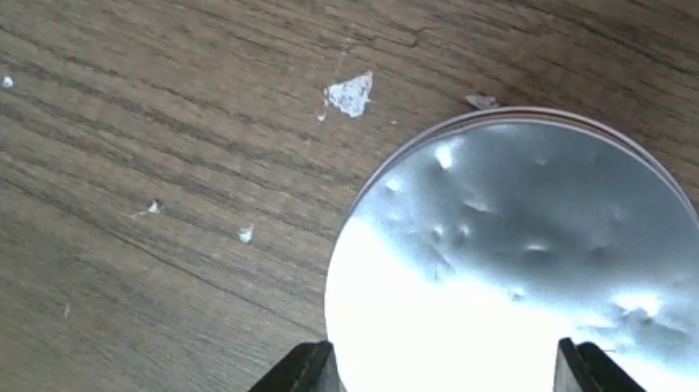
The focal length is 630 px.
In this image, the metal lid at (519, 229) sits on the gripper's right.
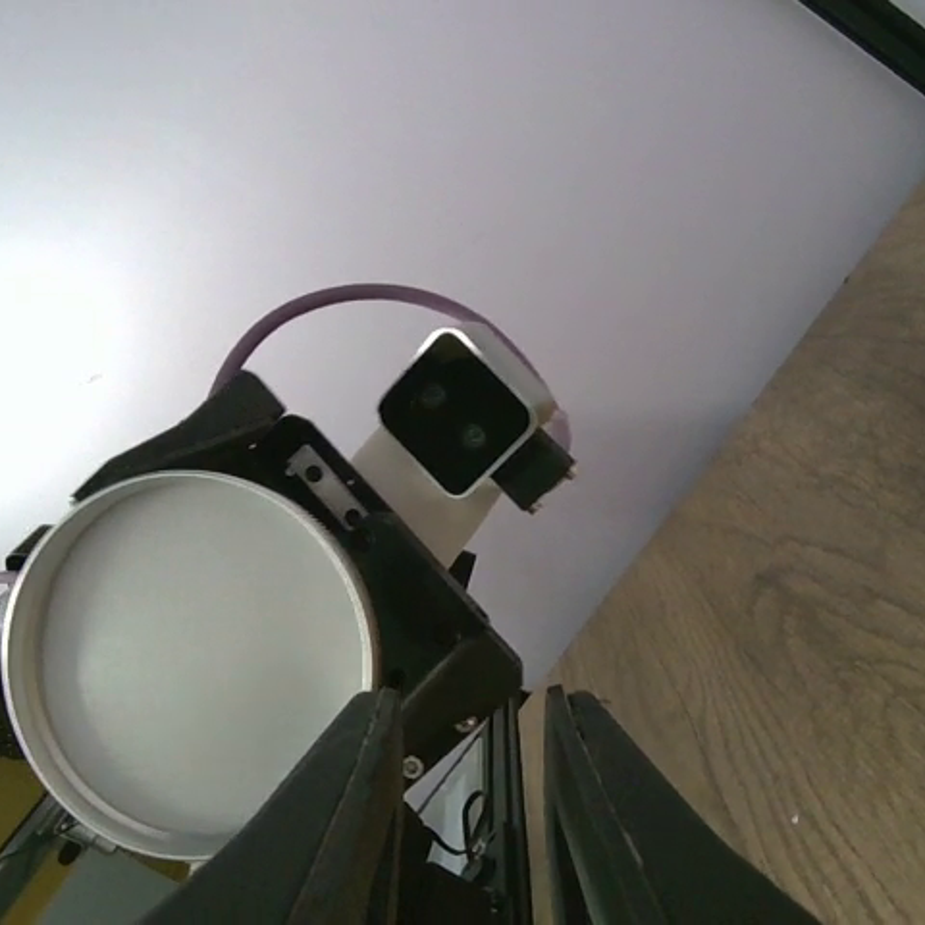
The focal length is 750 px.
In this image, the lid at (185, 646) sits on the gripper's left.
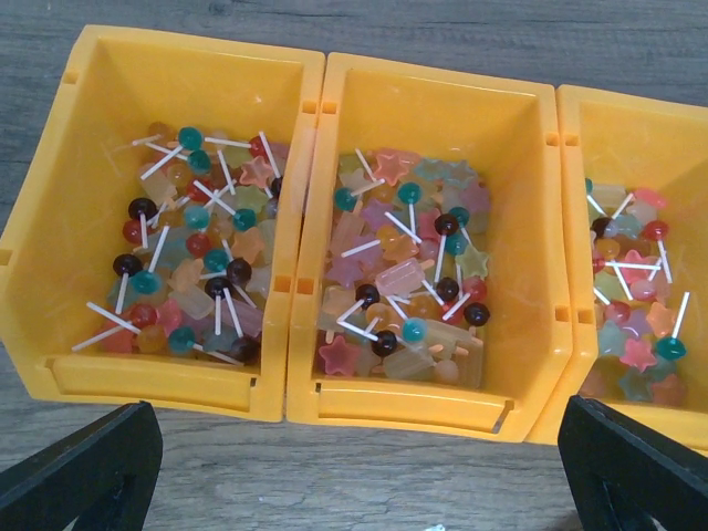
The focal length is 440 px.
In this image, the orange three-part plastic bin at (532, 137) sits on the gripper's right.
